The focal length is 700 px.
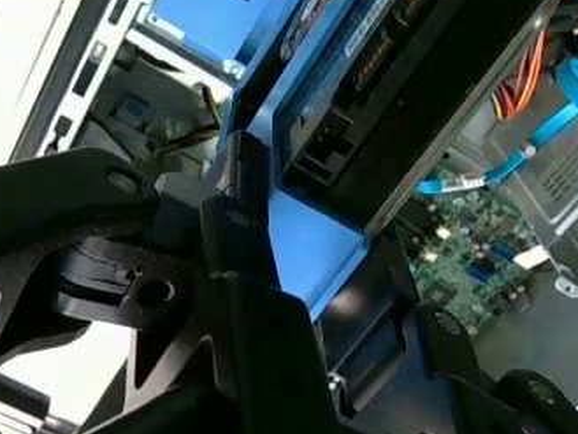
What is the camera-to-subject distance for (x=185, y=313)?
0.112 m

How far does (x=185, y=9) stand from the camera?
287 millimetres

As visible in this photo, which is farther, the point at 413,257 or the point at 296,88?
the point at 413,257

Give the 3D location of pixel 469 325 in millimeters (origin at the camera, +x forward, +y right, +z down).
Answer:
(549, 142, 86)

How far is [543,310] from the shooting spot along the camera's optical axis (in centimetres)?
49.9

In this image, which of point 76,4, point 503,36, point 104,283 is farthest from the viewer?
point 76,4

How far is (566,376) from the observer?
1.414 ft

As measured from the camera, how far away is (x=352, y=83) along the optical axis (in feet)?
0.458

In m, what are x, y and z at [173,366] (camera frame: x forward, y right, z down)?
(0.098, -0.017, 0.021)

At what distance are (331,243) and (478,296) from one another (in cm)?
42.2

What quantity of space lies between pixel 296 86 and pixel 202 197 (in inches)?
1.91

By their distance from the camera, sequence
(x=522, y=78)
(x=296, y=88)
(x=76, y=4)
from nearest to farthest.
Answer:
(x=296, y=88) < (x=76, y=4) < (x=522, y=78)

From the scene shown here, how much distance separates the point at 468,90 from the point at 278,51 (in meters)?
0.074

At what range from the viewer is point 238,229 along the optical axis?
0.375 feet

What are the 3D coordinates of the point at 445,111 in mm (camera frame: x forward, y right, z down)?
(139, 30, -20)

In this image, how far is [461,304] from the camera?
541 mm

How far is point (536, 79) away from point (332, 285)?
310 mm

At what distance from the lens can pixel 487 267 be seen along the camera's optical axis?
1.715 feet

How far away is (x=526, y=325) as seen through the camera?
0.509 metres

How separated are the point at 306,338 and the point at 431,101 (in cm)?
6.6

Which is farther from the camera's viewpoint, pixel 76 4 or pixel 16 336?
pixel 76 4

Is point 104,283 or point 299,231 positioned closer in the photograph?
point 104,283
